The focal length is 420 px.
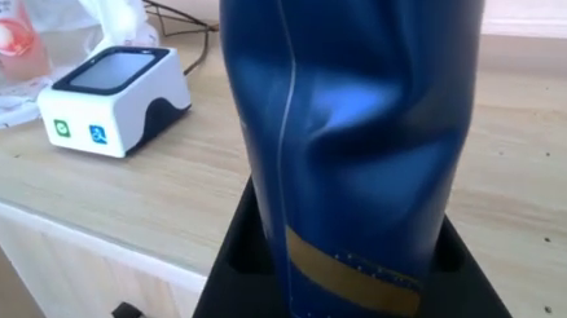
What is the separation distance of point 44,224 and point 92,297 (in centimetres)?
7.2

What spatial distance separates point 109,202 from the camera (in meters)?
0.35

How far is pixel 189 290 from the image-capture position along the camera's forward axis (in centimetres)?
26.9

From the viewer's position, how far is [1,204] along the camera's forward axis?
371 millimetres

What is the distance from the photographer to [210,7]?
0.77 meters

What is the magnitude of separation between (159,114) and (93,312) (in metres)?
0.19

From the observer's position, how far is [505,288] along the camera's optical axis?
23.5 cm

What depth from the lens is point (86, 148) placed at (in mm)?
409

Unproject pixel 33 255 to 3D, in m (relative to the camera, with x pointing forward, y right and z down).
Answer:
(0.381, -0.222, 0.086)

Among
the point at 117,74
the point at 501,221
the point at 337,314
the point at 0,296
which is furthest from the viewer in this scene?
the point at 0,296

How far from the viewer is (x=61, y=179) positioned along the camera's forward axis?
1.280 ft

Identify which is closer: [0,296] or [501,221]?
[501,221]

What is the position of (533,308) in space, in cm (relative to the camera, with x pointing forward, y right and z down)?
(22.3, 13.7, 8.2)

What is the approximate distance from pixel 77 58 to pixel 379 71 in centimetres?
73.7

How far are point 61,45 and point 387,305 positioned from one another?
0.75 m

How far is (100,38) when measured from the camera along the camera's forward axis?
70.3 cm

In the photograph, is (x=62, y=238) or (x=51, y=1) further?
(x=51, y=1)

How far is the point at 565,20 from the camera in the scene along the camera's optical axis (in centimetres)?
50.4

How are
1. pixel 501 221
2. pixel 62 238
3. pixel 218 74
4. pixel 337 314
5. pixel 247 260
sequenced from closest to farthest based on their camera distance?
pixel 337 314 → pixel 247 260 → pixel 501 221 → pixel 62 238 → pixel 218 74

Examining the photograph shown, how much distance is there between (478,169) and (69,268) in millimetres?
337

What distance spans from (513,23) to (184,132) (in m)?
0.43

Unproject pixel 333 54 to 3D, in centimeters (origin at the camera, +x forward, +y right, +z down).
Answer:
(5.0, 0.6, -1.2)

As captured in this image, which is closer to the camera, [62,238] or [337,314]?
[337,314]
